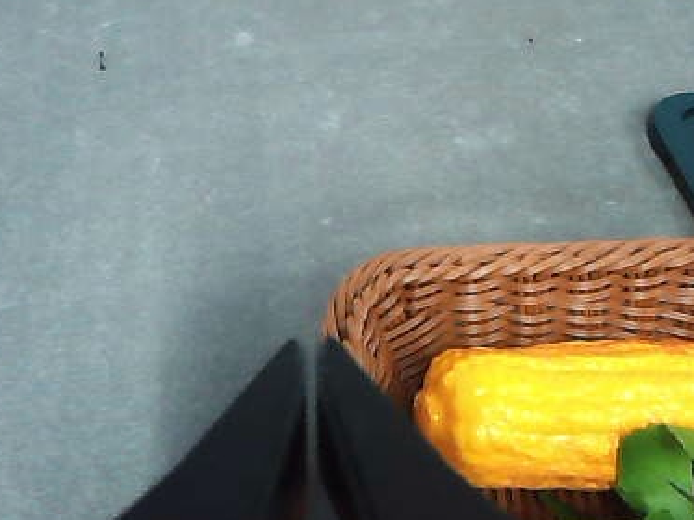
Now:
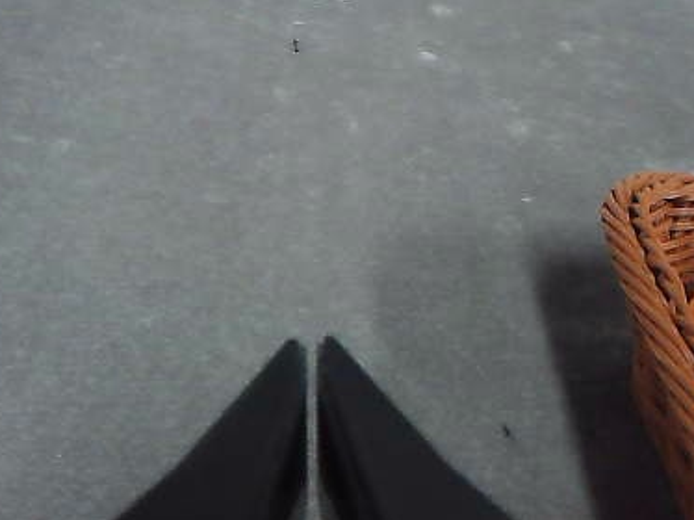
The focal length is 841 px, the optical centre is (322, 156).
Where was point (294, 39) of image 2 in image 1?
[100, 52]
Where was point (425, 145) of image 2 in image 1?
[229, 171]
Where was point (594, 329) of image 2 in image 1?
hidden
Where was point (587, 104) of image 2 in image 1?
[407, 67]
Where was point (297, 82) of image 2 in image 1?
[99, 116]
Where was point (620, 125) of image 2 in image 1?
[439, 88]
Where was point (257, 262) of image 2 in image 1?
[43, 377]
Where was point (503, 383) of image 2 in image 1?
hidden
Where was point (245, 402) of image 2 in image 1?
on the gripper
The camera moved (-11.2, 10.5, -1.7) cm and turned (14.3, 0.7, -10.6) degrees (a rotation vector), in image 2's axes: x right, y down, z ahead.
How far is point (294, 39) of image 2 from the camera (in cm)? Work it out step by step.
Match in image 1: (100, 52)
Lens distortion: small
With the camera's turn undone = (100, 52) rotated by (-14.3, -0.7, 10.6) degrees = (94, 222)
Shift in x = 94 - 294 = -200 px
Pixels from centre = 94 - 322 = -228 px
Depth = (focal length * move right - pixels from centre * move ahead) / shift = (841 * (-11.2) - (-228) * (-1.7)) / (-200) = (-9419.2 - 387.6) / (-200) = -9806.8 / (-200) = 49.0 cm
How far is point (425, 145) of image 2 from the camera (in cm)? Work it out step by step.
Match in image 1: (229, 171)
Lens distortion: small
With the camera's turn undone = (229, 171) rotated by (-14.3, -0.7, 10.6) degrees = (194, 366)
Shift in x = 194 - 425 = -231 px
Pixels from centre = 194 - 322 = -128 px
Depth = (focal length * move right - pixels from centre * move ahead) / shift = (841 * (-11.2) - (-128) * (-1.7)) / (-231) = (-9419.2 - 217.6) / (-231) = -9636.8 / (-231) = 41.7 cm
